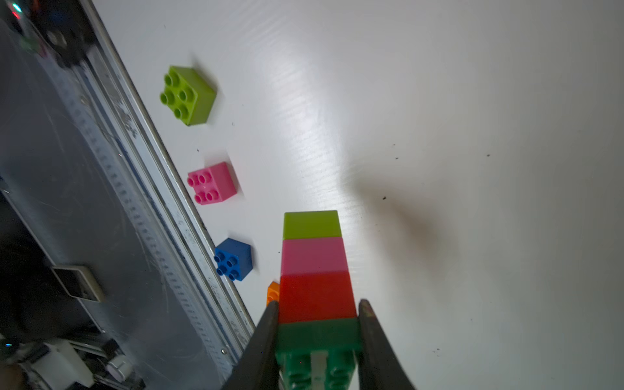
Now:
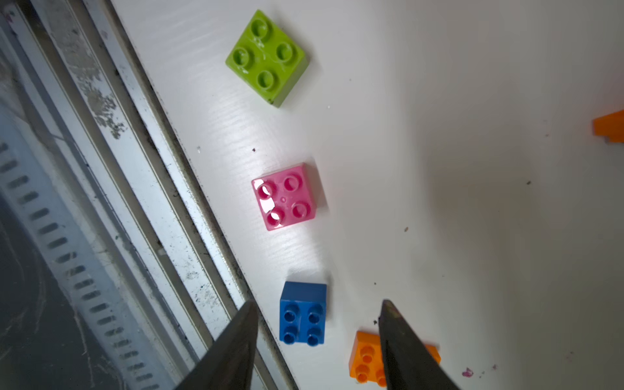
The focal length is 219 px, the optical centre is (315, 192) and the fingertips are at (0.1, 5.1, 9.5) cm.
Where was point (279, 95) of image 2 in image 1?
[193, 119]
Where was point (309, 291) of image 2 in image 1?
[238, 246]
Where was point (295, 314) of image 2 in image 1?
[220, 258]
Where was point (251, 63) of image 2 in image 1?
[172, 102]
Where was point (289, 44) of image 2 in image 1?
[186, 90]
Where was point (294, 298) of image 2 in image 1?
[222, 248]
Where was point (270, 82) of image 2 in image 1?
[180, 114]
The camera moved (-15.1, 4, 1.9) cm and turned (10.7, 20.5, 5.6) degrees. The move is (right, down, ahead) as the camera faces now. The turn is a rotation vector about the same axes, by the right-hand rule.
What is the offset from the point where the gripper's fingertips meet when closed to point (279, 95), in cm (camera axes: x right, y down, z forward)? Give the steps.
Match in image 1: (193, 119)
Lens distortion: small
With the camera's turn undone = (193, 119) rotated by (-10.7, -20.5, -5.6) degrees = (61, 166)
Disparity in x = 61 - 279 = -218 px
Pixels from centre = 61 - 315 = -254 px
Depth = (focal length * move right - pixels from centre * move ahead) / disparity = (219 * (-15.1) - (-254) * 1.9) / (-218) = (-3306.9 - (-482.6)) / (-218) = -2824.3 / (-218) = 13.0 cm
Right of the camera ≈ -2.1 cm
Down from the camera ≈ -5.4 cm
From the fingertips = (right, down, depth) - fingertips = (-2.1, -5.4, 13.0) - (0.1, 5.1, 9.5) = (-2.2, -10.5, 3.5) cm
Would the fingertips close on that exact spot? no
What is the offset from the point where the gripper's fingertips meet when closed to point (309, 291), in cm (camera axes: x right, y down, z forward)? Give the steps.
Match in image 1: (238, 246)
Lens distortion: small
With the camera's turn undone = (238, 246) rotated by (-10.7, -20.5, -5.6) degrees = (131, 326)
Disparity in x = 131 - 309 = -178 px
Pixels from centre = 131 - 315 = -184 px
Depth = (focal length * move right - pixels from centre * move ahead) / disparity = (219 * (-15.1) - (-184) * 1.9) / (-178) = (-3306.9 - (-349.6)) / (-178) = -2957.3 / (-178) = 16.6 cm
Right of the camera ≈ -0.4 cm
Down from the camera ≈ 7.0 cm
From the fingertips = (right, down, depth) - fingertips = (-0.4, 7.0, 16.6) - (0.1, 5.1, 9.5) = (-0.5, 1.9, 7.1) cm
Would the fingertips close on that exact spot? no
